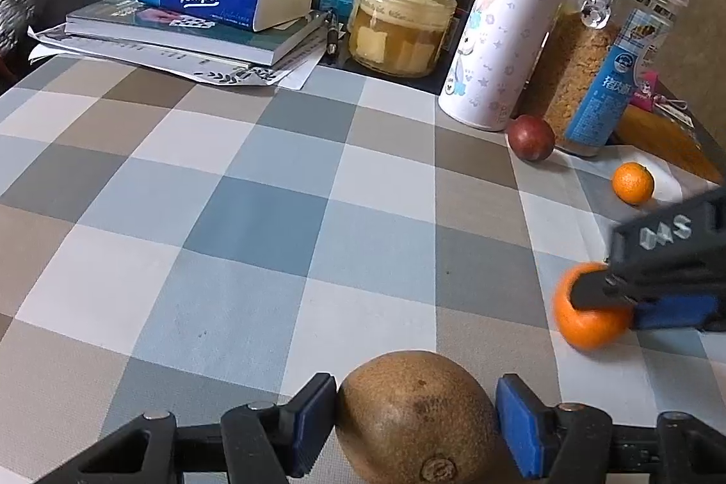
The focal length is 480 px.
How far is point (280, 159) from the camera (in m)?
0.278
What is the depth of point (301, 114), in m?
0.322
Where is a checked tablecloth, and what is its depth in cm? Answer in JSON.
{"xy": [212, 240], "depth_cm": 21.8}
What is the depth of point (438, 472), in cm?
13.0
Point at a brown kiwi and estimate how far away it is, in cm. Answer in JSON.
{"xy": [417, 422], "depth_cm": 13.0}
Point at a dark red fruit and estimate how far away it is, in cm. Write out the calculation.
Position in the image: (530, 137)
Opposite edges: (516, 118), (545, 158)
Size in pixels = √((545 - 516)² + (158 - 118)²) = 49 px
Real size ≈ 3.9 cm
Depth = focal length × real size / size in pixels = 480 × 3.9 / 49 = 38.2 cm
